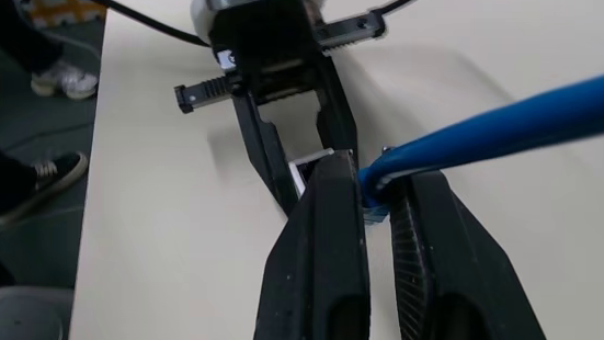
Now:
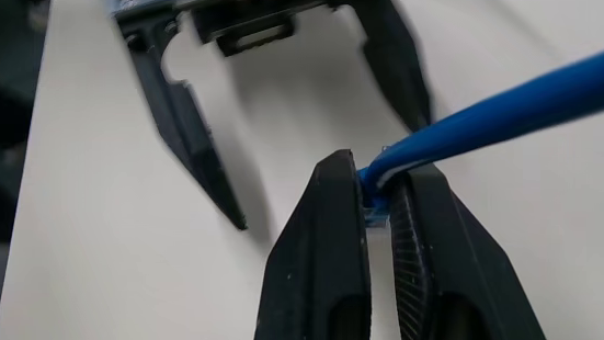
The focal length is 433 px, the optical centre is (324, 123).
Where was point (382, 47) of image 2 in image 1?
moved
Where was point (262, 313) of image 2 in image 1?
on the gripper
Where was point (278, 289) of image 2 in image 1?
on the gripper
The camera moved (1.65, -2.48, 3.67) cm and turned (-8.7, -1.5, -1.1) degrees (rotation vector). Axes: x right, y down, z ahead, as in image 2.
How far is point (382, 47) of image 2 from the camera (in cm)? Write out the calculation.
In image 1: it moved, so can't triangulate
Depth by eye ≈ 17.1 cm
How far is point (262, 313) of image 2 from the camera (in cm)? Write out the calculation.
In image 1: it moves with the camera, so can't triangulate
Depth by eye ≈ 6.1 cm
